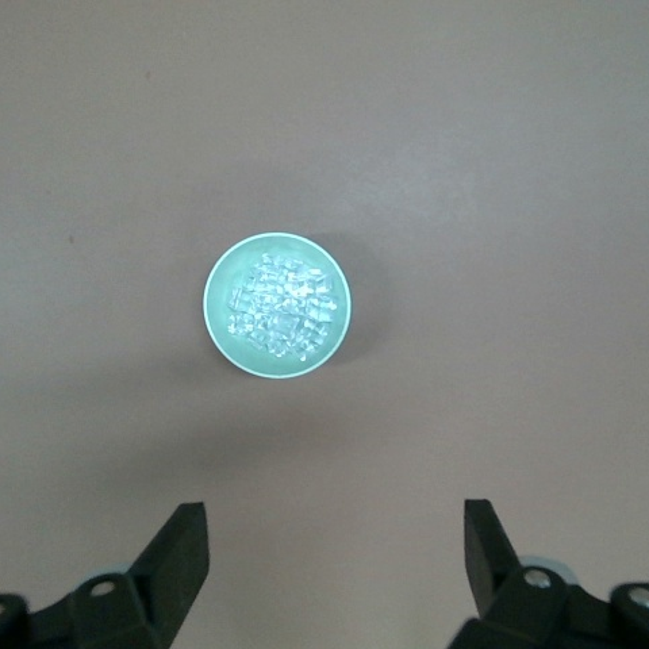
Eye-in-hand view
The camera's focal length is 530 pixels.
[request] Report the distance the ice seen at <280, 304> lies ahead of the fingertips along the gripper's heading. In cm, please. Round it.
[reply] 35 centimetres
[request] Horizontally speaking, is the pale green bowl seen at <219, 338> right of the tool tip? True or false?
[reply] False
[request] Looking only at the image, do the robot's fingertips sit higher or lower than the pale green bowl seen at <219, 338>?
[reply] Lower
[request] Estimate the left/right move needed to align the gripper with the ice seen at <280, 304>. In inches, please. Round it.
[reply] Left 3 inches
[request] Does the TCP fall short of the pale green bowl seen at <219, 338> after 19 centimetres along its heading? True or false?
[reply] True
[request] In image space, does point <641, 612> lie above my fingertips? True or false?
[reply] False
